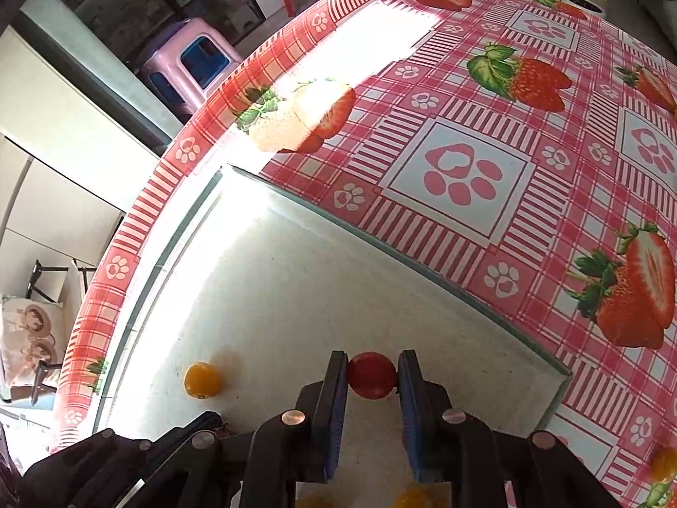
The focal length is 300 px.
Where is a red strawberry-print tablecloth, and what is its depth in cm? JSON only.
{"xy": [476, 181], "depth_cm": 15.8}
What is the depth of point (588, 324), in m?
0.127
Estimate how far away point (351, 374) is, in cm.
11.9
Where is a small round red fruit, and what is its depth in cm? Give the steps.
Location: (372, 375)
Endpoints: (371, 351), (371, 400)
Size in the image = 400 − 351 = 49 px
Physical size ≈ 2.0 cm
Depth = focal length × physical size ÷ size in the image = 300 × 2.0 ÷ 49 = 12.2 cm
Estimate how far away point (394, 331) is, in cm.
14.3
